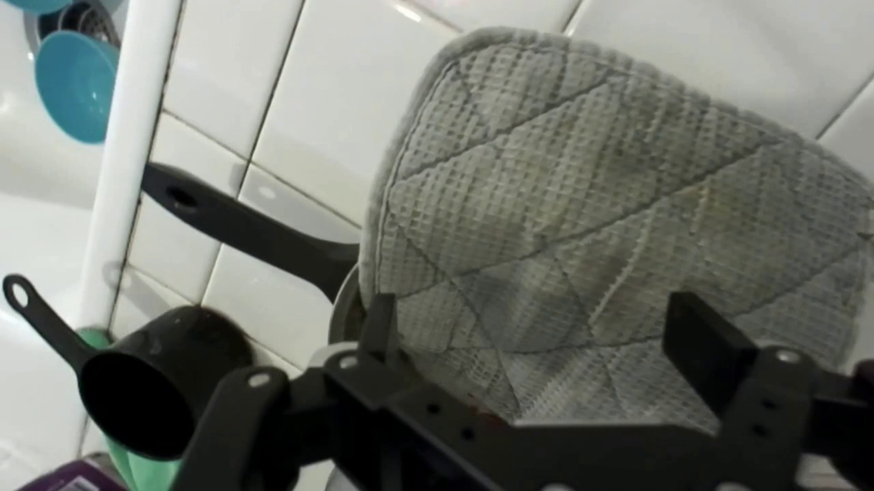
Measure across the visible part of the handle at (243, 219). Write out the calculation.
Actual size ≈ 10.4 cm
Opposite edges: (145, 167), (347, 274)
Size in the image = sqrt((347 - 145)^2 + (274 - 167)^2) = 229 px
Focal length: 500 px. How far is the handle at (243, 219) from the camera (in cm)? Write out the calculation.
Depth = focal length * actual size / size in the image = 500 * 10.4 / 229 = 22.7 cm
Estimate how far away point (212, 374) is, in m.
0.288
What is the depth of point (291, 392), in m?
0.109
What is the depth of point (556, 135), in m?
0.178
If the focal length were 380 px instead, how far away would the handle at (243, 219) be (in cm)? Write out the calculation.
Depth = focal length * actual size / size in the image = 380 * 10.4 / 229 = 17.3 cm
